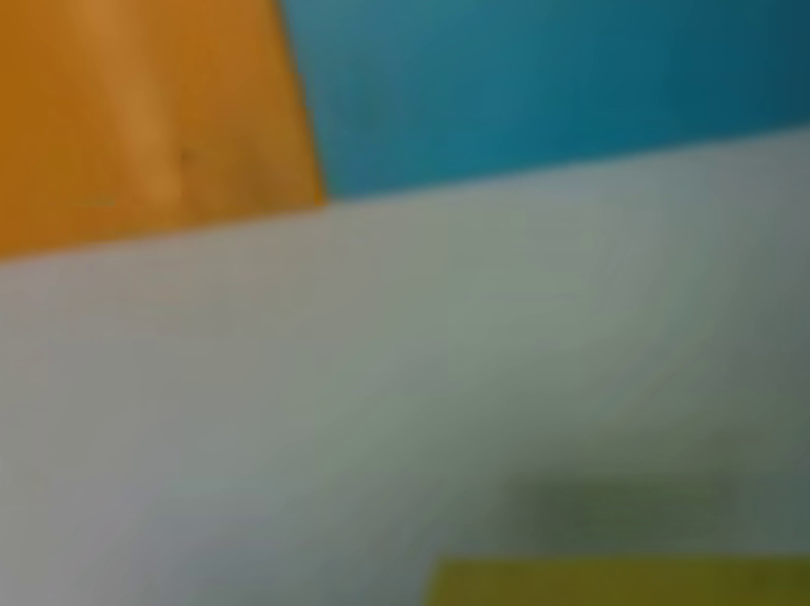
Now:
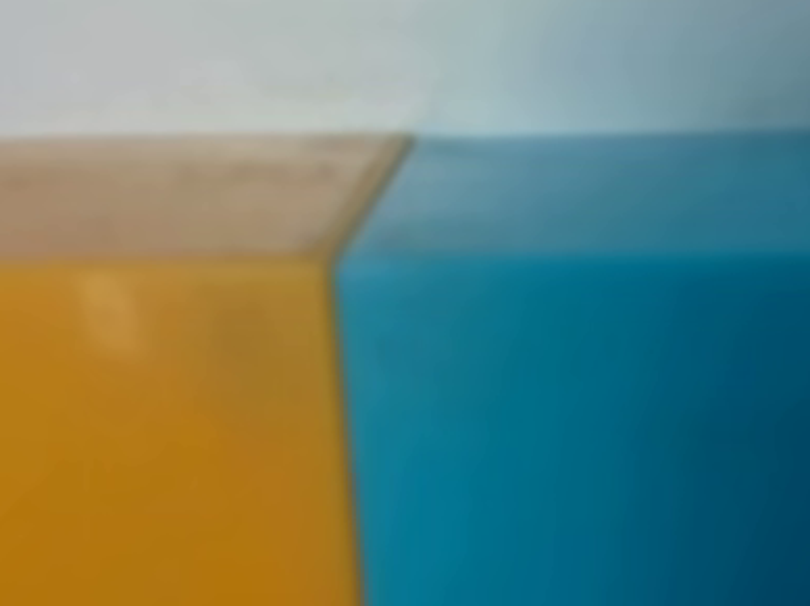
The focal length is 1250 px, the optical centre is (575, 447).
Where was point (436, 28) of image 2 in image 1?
out of view
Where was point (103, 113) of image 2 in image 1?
out of view
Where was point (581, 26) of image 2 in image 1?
out of view
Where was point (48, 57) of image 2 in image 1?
out of view
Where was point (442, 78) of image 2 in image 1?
out of view
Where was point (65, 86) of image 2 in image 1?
out of view
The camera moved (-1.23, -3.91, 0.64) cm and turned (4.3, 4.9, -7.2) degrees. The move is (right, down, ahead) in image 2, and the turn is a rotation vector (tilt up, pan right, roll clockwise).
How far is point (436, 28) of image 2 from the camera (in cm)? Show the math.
In image 1: out of view, so can't triangulate
Depth ≈ 10.3 cm
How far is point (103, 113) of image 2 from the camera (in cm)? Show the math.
In image 1: out of view, so can't triangulate
Depth ≈ 10.5 cm
